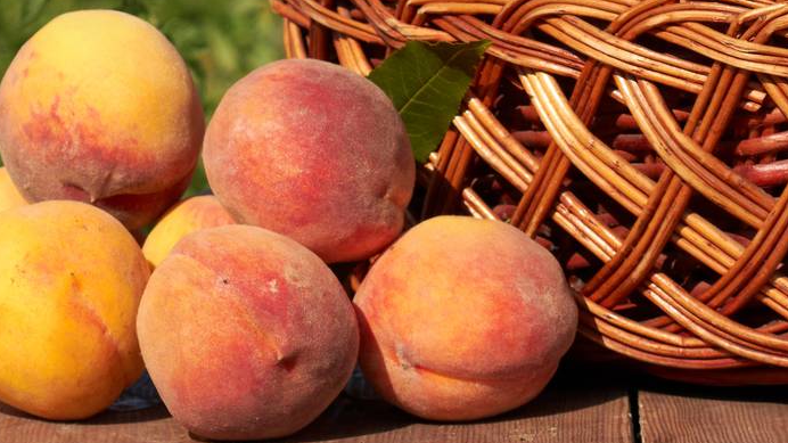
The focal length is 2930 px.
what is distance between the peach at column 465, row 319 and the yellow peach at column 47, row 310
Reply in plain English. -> Around 13.2 cm.
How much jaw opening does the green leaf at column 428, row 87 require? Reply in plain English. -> 3.0 cm or so.
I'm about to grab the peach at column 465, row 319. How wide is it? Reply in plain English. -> Something like 6.8 cm.
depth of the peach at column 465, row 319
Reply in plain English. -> Depth: 91.5 cm.
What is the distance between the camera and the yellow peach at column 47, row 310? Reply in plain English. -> Depth: 92.7 cm.
